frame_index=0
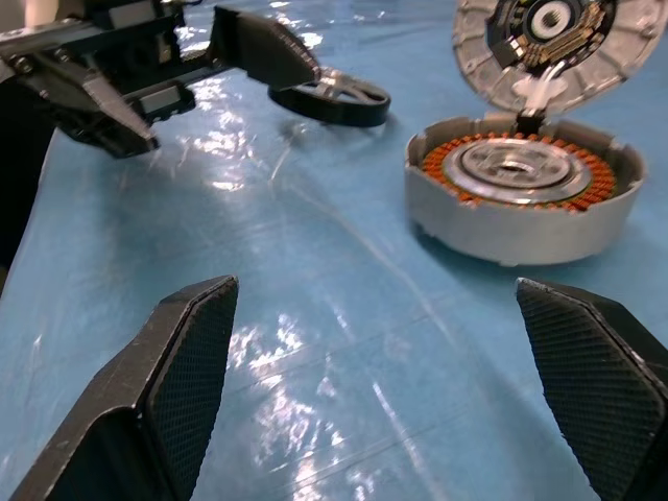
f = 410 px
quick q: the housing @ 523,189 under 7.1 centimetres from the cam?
No.

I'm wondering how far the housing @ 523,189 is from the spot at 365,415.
Around 10.8 centimetres.

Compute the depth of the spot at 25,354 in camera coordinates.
Around 15.9 centimetres.

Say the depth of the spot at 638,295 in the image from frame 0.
Around 16.4 centimetres.

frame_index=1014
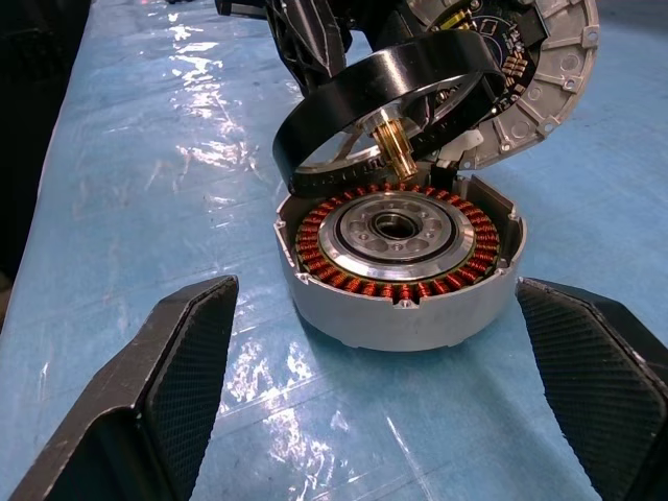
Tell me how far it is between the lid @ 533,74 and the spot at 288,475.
Around 17.8 centimetres.

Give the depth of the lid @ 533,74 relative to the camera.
Around 16.8 centimetres.

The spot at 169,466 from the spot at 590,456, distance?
Around 7.3 centimetres.

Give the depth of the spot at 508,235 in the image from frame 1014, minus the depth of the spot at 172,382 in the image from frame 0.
9.4 centimetres.

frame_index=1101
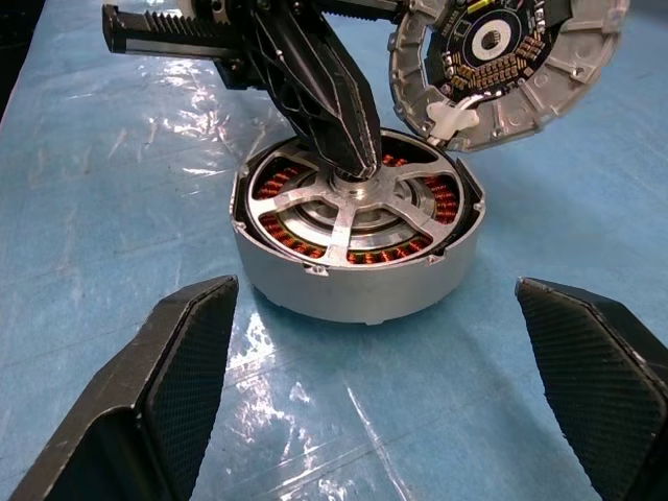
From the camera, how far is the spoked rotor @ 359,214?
Around 14.6 centimetres.

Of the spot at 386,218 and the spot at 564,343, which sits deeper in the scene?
The spot at 386,218.

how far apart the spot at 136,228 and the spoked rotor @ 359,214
Around 11.8 centimetres.

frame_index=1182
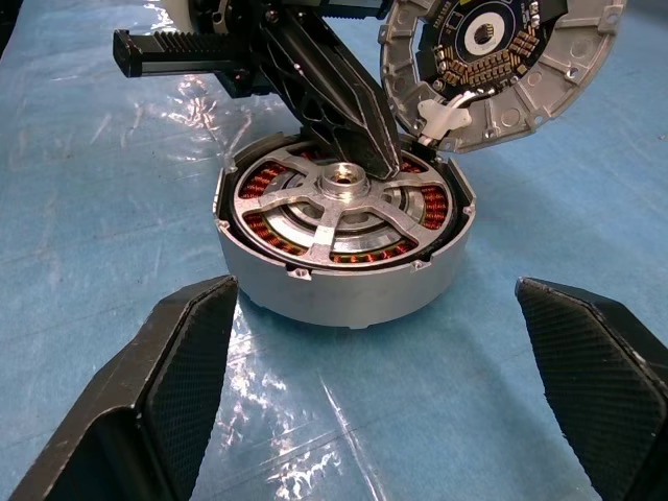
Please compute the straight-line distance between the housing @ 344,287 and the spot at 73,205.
Around 15.6 centimetres.

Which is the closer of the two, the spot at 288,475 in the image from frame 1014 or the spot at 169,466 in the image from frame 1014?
The spot at 169,466 in the image from frame 1014.

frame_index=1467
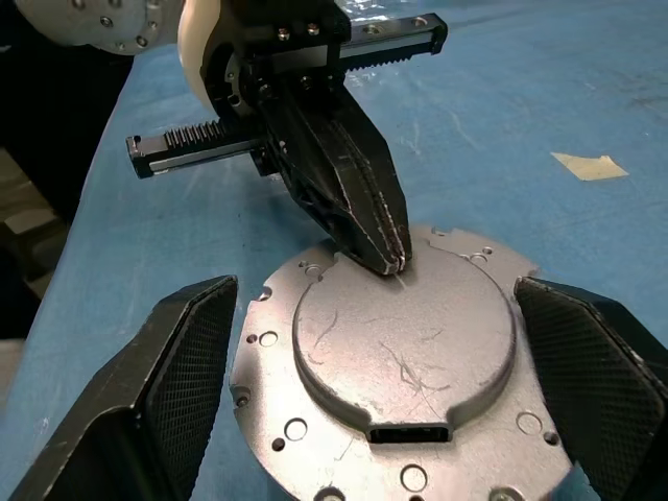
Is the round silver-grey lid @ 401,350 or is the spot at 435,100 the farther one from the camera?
The spot at 435,100.

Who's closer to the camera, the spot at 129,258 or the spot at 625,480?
The spot at 625,480.

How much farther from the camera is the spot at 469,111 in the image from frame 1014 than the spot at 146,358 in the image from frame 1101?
9.5 centimetres.

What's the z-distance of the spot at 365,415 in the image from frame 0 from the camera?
Around 13.3 centimetres.

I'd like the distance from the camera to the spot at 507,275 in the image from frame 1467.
Around 10.8 centimetres.

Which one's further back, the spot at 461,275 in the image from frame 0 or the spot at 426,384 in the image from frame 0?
The spot at 461,275 in the image from frame 0.

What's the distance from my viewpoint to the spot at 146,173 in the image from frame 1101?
Around 23.3 centimetres.

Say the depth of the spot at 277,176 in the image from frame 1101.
Around 16.5 centimetres.

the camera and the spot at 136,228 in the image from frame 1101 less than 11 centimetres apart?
No.

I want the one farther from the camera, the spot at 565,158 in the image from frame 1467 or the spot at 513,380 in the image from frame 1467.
The spot at 565,158 in the image from frame 1467.

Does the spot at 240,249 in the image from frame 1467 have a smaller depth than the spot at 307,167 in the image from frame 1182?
No.

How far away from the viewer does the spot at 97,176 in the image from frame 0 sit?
Around 26.0 centimetres.

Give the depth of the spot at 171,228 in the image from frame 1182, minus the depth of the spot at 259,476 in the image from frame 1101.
7.0 centimetres.

